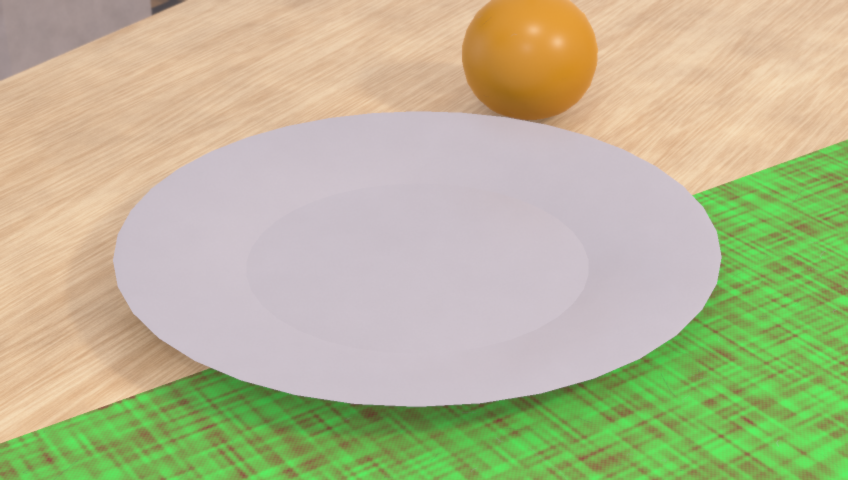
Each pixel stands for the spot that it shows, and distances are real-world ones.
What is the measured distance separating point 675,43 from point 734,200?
196 millimetres

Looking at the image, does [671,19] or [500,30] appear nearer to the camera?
[500,30]

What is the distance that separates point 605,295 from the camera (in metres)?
0.591

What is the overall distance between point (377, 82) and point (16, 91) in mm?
192

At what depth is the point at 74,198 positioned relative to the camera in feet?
2.243

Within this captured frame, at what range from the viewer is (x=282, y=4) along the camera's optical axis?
90.9cm

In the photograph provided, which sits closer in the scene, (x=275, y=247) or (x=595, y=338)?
(x=595, y=338)

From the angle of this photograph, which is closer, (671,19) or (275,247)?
(275,247)

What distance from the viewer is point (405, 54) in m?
0.837

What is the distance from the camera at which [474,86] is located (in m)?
0.743

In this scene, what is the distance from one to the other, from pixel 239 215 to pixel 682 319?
0.667 feet

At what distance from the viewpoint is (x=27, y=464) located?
20.03 inches

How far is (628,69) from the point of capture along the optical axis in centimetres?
81.7

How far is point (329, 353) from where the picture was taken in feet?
1.817

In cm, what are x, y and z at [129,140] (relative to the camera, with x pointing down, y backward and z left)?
(-4.9, -73.8, 14.6)

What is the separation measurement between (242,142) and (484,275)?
150 mm

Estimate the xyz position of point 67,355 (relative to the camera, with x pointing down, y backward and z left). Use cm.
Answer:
(4.4, -56.9, 13.6)

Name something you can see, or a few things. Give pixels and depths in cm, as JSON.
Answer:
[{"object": "plate", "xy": [417, 258], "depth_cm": 62.5}]
